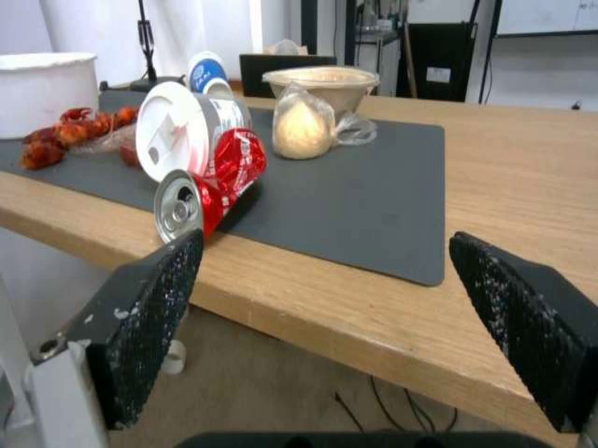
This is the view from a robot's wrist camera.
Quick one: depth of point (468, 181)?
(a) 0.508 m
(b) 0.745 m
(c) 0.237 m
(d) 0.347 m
d
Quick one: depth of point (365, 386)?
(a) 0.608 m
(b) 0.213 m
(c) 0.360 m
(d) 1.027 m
d
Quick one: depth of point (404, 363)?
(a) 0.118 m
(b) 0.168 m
b
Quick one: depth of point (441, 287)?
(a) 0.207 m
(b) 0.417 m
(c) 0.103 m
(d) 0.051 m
a
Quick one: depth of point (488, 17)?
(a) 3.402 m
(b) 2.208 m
b
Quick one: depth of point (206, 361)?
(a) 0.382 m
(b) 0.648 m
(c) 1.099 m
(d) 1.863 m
c
